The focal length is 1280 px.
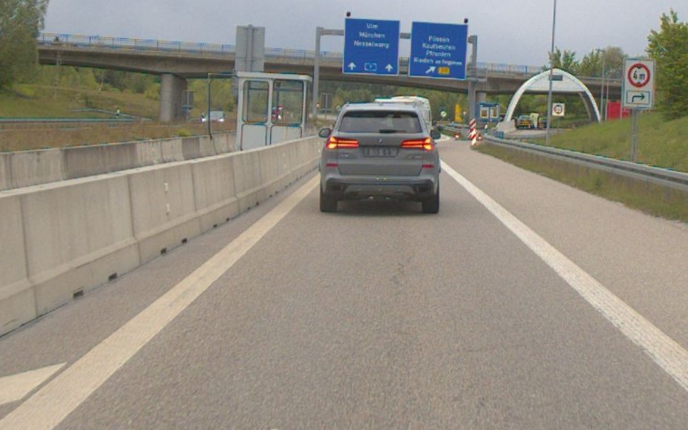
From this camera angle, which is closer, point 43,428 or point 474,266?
point 43,428

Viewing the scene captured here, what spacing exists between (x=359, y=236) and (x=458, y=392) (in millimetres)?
9591

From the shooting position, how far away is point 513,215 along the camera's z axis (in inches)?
813

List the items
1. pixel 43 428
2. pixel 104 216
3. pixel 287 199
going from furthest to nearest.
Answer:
pixel 287 199 > pixel 104 216 > pixel 43 428

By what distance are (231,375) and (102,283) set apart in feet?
13.5

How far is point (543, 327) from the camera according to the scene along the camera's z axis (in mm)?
9619

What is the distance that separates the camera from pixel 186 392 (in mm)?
7335

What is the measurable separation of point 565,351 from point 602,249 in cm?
705

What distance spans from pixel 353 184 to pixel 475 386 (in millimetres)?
12639

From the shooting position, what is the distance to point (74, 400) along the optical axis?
711 centimetres

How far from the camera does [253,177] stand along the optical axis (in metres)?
22.5

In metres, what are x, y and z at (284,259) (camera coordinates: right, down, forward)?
(-0.64, 0.46, 14.12)

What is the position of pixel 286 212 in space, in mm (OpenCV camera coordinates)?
(-924, -46, 20910)

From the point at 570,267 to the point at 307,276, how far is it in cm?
291

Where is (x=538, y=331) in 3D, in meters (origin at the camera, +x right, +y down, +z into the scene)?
(1.43, 0.82, 9.44)

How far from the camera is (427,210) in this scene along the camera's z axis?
21.0 meters

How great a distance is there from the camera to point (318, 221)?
63.5 ft

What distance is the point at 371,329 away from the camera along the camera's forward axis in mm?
9428

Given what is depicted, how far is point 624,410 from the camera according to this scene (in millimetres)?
6888

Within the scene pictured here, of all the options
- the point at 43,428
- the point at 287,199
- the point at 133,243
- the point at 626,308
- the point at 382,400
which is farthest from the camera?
the point at 287,199

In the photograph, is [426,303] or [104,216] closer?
[426,303]

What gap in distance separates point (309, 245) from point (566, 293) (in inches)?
187
